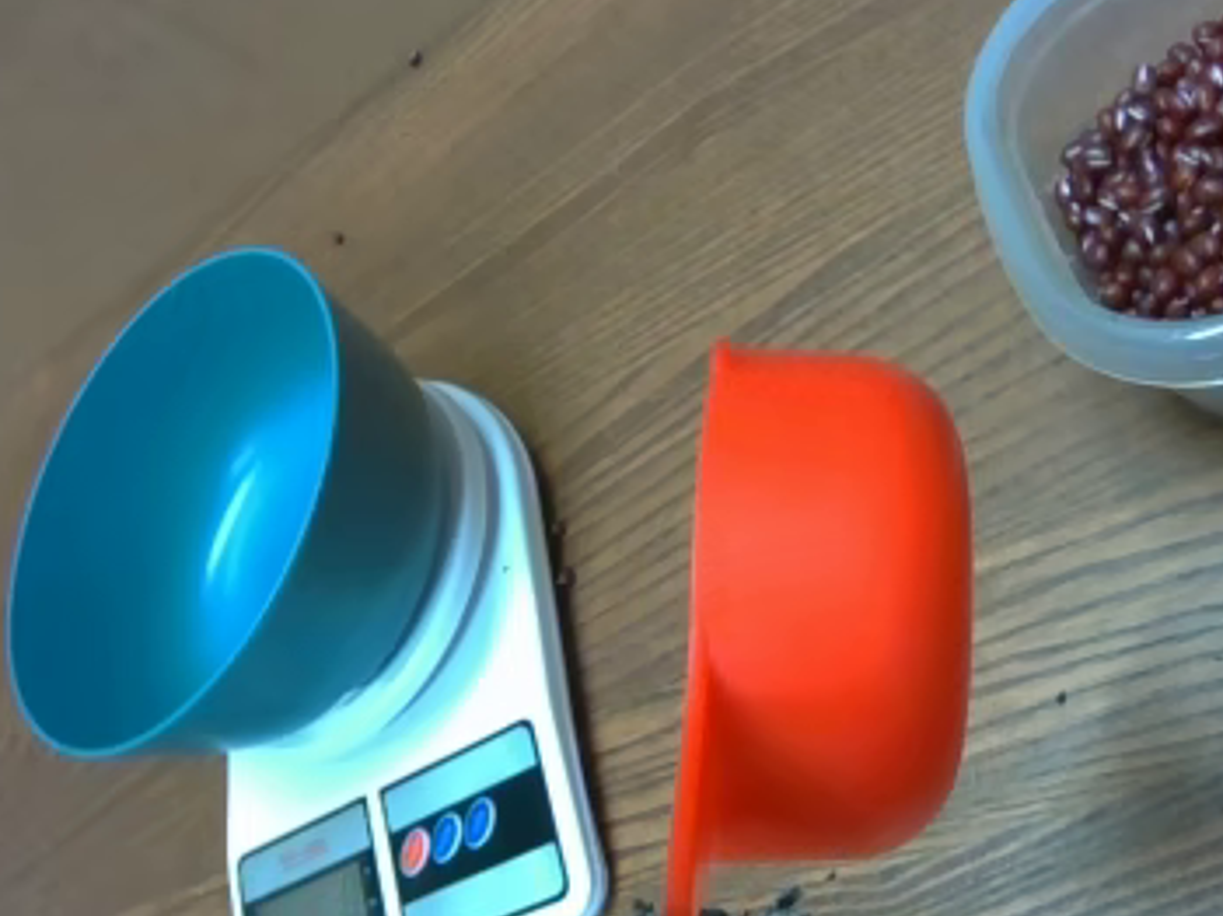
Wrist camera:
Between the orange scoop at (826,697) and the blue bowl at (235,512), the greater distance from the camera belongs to the blue bowl.
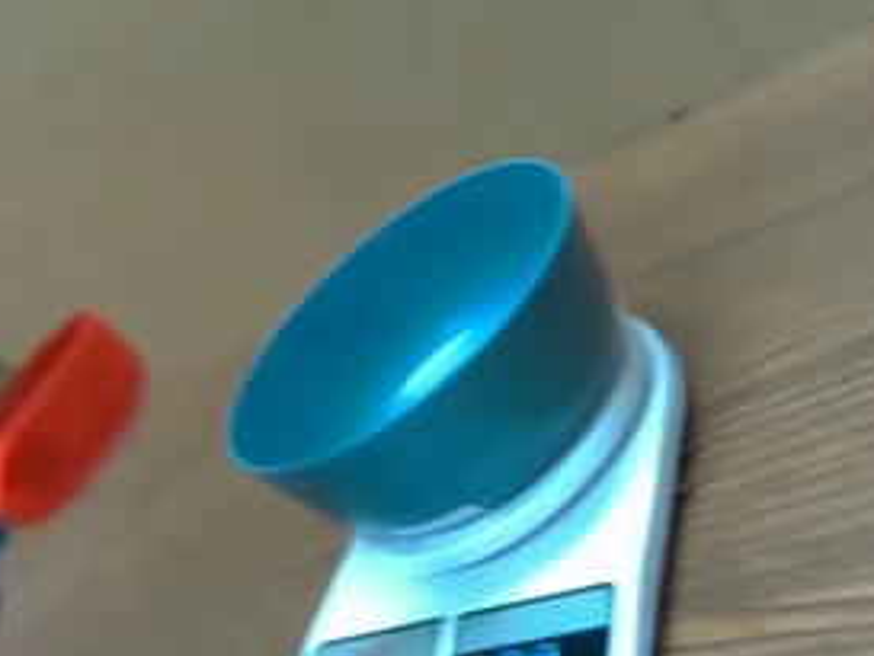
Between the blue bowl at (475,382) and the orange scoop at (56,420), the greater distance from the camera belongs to the blue bowl.
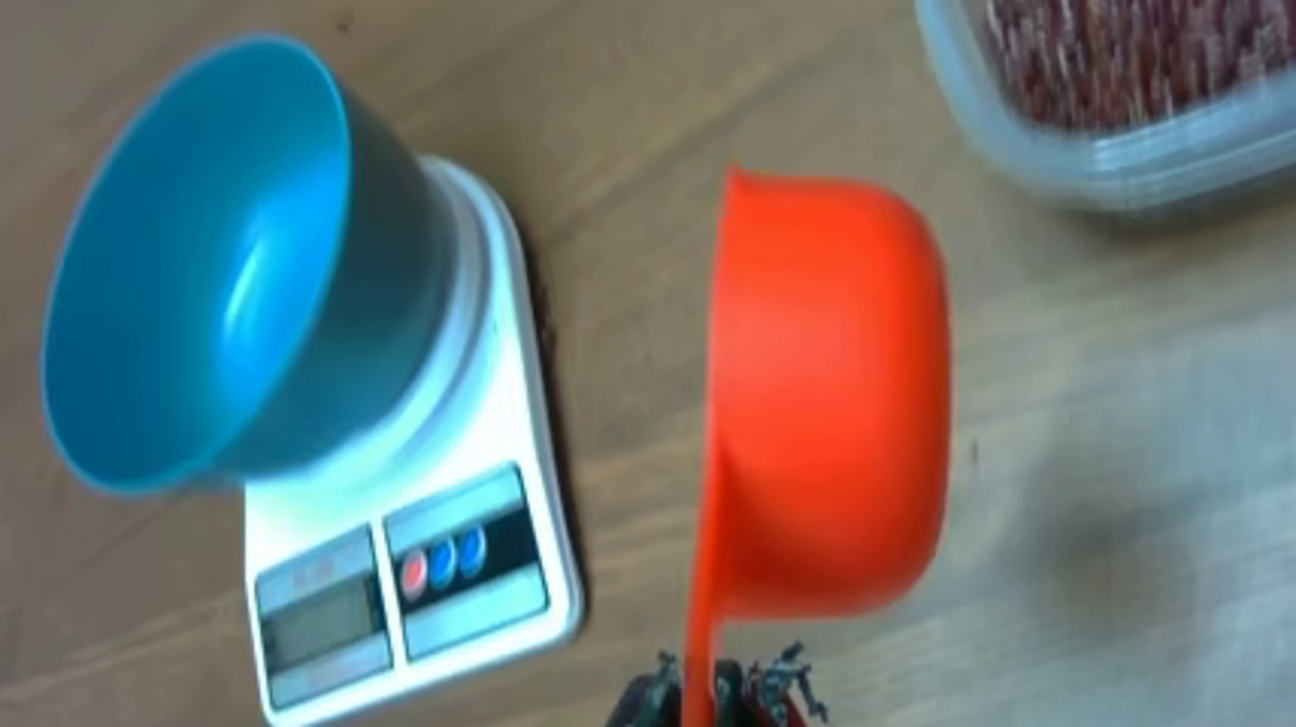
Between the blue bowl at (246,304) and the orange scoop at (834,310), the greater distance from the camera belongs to the blue bowl.
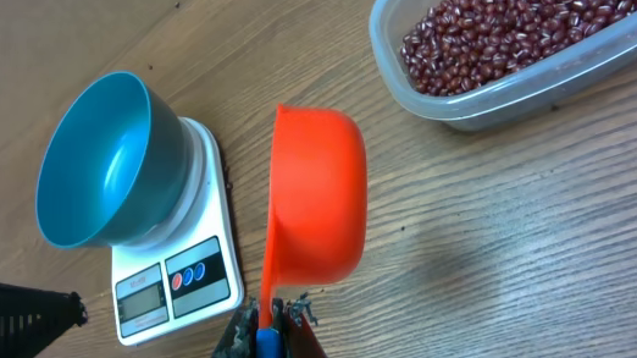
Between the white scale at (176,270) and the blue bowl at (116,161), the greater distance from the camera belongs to the blue bowl.
